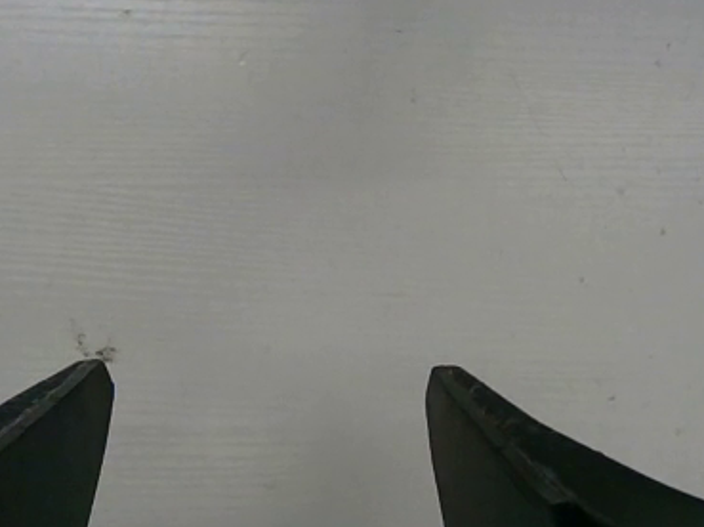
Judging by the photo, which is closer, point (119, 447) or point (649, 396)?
point (119, 447)

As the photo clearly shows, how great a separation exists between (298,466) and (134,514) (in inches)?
2.75

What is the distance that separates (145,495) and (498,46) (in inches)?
8.90

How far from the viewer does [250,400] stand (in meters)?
0.296

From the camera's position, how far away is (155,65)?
0.900ft

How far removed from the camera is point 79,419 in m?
0.126

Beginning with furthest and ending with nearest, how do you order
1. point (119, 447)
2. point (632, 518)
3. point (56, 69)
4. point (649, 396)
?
point (649, 396) > point (119, 447) > point (56, 69) > point (632, 518)

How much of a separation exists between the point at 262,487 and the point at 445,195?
14.0 cm

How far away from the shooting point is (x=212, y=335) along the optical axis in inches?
11.43

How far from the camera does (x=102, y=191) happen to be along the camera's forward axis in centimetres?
27.6

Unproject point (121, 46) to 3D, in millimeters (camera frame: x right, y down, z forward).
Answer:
(-85, -80, 271)

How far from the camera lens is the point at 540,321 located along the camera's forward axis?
0.313 m

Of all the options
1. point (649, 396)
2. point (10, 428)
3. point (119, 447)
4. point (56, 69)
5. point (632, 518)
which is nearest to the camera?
point (632, 518)

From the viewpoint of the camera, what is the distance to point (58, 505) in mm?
115

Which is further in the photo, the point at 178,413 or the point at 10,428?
the point at 178,413

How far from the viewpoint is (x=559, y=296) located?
1.026 ft

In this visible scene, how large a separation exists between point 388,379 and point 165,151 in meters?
0.126

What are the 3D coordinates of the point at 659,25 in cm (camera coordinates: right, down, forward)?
(12.0, -9.3, 30.5)

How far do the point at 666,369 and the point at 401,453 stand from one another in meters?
0.119

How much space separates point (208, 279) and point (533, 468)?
0.212 metres

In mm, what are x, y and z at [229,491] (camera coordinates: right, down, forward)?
(-50, 94, 300)

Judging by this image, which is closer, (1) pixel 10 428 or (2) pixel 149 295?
(1) pixel 10 428

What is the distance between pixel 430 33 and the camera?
0.290m
